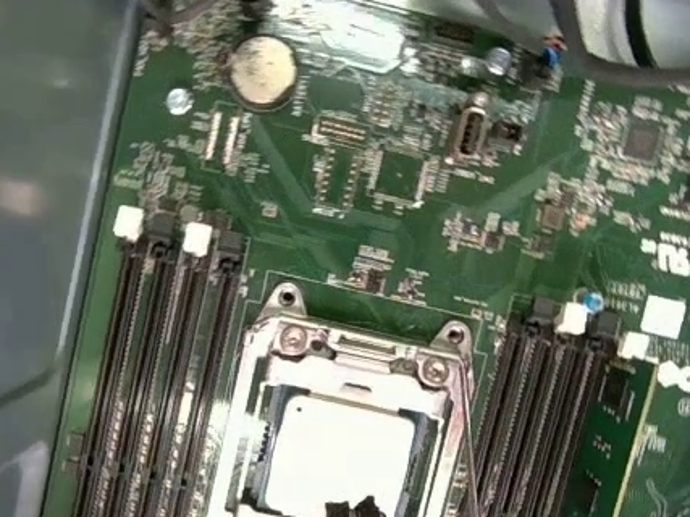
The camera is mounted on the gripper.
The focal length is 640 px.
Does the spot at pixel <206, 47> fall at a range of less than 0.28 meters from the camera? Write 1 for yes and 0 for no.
1
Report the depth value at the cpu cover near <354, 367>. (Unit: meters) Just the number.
0.200
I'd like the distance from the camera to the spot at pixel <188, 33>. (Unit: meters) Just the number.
0.202
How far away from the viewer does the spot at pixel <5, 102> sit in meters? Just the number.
0.132
